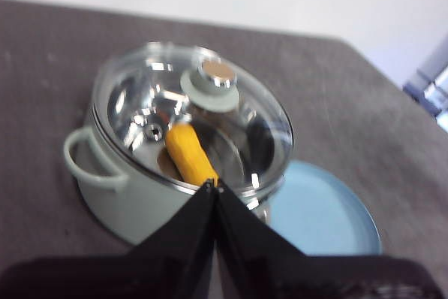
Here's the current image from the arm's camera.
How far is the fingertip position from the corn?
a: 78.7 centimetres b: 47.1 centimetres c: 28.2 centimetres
c
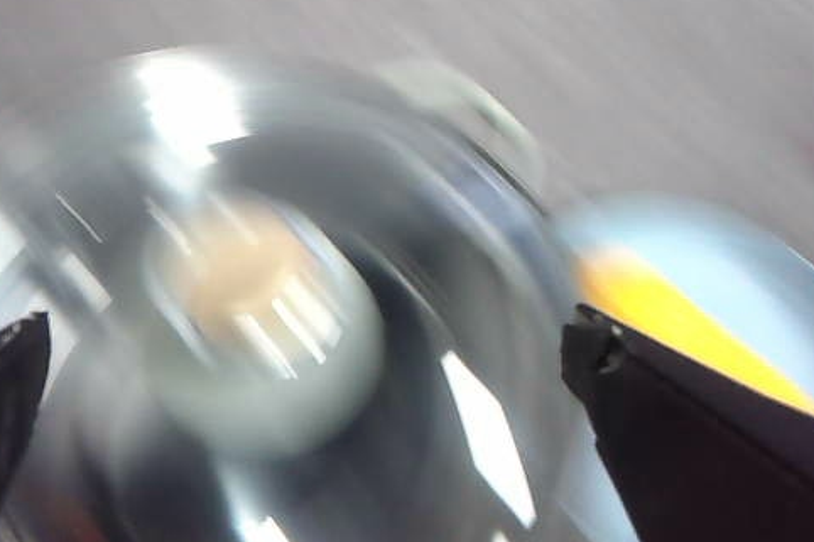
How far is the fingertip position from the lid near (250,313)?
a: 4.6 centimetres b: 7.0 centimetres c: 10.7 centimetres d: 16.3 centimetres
c
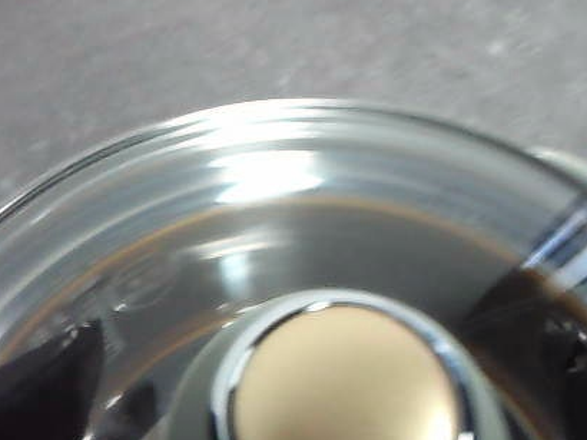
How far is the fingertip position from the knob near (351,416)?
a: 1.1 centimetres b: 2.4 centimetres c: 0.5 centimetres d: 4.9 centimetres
b
